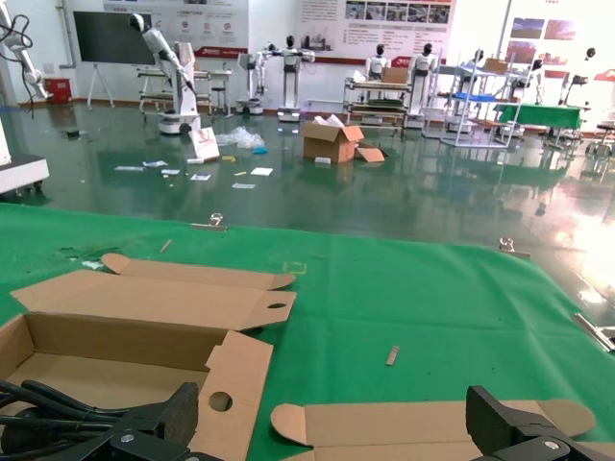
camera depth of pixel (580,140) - 5.26 m.
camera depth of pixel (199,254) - 0.65 m.
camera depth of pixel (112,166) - 3.49 m.
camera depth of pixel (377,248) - 0.70 m.
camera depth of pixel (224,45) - 5.44 m.
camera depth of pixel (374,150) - 4.28 m.
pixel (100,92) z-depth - 5.84 m.
